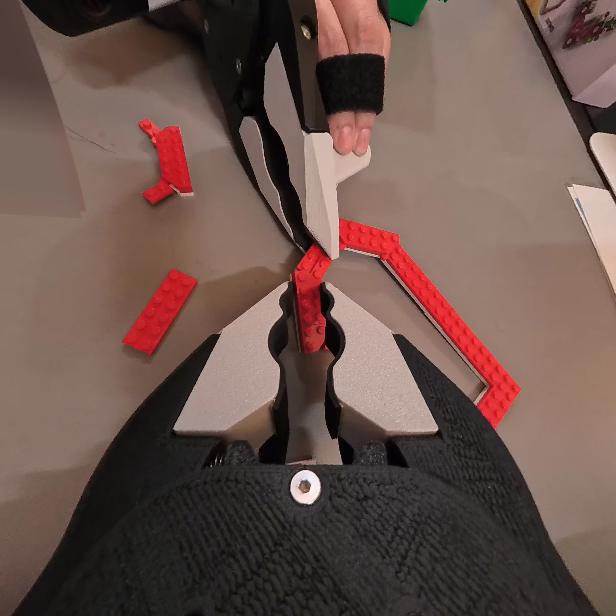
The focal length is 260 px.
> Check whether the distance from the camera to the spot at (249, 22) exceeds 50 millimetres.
yes
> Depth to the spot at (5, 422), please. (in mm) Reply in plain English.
119 millimetres, roughly.
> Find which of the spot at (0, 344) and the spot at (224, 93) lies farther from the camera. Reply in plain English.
The spot at (224, 93) is deeper.
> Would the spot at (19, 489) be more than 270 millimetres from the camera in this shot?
no
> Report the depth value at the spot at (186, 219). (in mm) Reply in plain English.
Estimated at 167 millimetres.
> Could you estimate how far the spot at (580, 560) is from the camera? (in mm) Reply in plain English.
Approximately 156 millimetres.
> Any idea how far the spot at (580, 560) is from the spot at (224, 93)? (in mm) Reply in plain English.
Looks like 361 millimetres.
